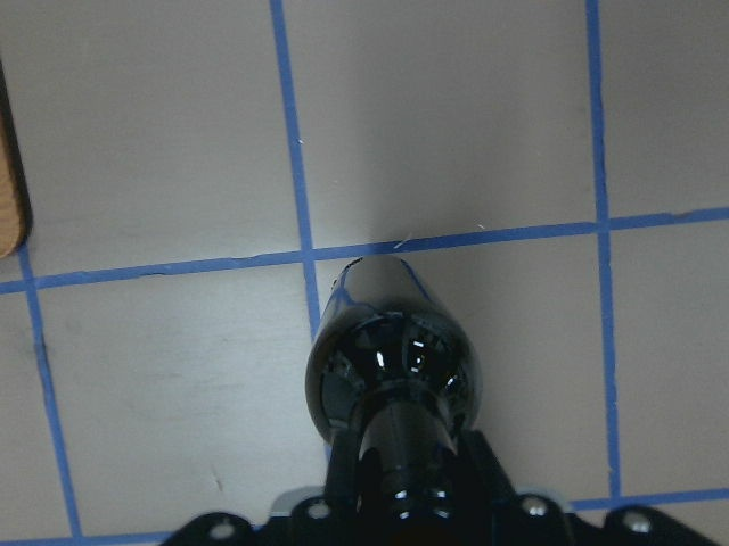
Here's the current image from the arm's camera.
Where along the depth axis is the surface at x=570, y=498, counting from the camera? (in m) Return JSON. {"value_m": 0.455}
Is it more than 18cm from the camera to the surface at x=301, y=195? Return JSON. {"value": true}
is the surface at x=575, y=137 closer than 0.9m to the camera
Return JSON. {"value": true}
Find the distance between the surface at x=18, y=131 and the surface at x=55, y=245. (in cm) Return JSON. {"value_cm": 9.7}
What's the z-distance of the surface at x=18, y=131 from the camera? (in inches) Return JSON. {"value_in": 17.1}
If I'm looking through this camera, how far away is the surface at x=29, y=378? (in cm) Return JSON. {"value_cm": 46.0}
